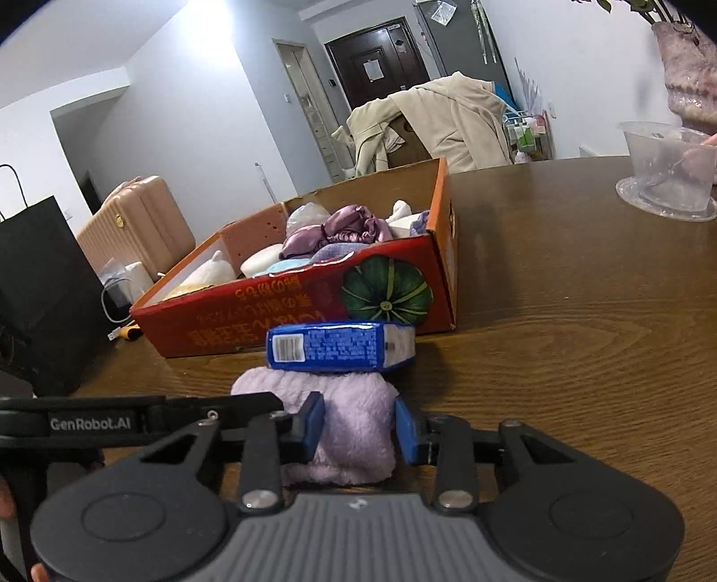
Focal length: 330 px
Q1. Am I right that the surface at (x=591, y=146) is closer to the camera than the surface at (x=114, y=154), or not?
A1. Yep

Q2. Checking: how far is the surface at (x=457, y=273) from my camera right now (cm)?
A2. About 26.0 centimeters

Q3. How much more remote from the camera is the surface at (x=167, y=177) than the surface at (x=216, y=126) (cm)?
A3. About 44.4 centimeters

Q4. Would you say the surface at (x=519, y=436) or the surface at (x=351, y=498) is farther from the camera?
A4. The surface at (x=519, y=436)

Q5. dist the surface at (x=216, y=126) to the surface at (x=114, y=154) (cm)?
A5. About 165.7 centimeters

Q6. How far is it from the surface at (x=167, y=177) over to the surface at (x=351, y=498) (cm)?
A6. About 378.9 centimeters

